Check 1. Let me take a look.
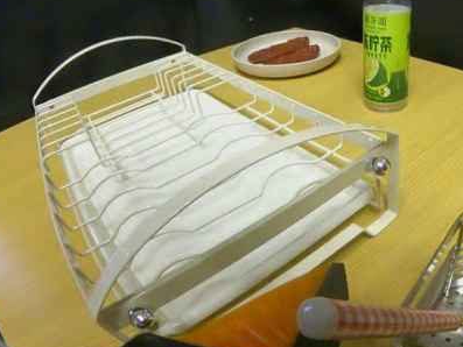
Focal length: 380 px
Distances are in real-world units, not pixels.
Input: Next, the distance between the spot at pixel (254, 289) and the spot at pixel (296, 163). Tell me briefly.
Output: Roughly 16 cm in a straight line.
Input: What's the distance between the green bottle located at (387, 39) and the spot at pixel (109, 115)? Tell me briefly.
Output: Looks like 42 cm.
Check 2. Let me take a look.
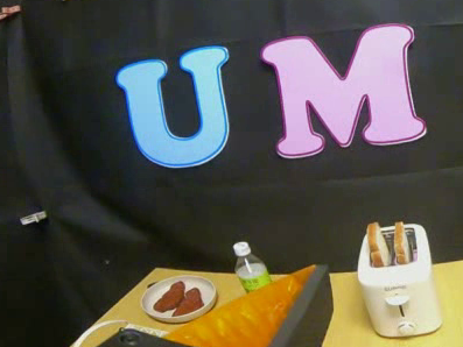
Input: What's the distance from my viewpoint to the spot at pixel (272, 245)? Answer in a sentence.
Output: I'd say 95 cm.
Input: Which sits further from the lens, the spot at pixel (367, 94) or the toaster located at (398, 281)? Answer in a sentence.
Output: The spot at pixel (367, 94) is more distant.
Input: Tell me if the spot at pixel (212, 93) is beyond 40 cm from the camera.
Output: Yep.
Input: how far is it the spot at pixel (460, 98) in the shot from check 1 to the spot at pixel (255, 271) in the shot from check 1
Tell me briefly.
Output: About 37 cm apart.
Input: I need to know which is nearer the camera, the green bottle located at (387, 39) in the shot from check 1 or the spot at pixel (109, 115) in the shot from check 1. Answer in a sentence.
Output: The green bottle located at (387, 39) in the shot from check 1 is the nearer one.
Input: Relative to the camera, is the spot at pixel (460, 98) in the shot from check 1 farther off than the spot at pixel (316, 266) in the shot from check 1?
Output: Yep.
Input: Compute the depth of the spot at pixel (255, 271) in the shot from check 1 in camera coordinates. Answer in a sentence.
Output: That's 27 cm.
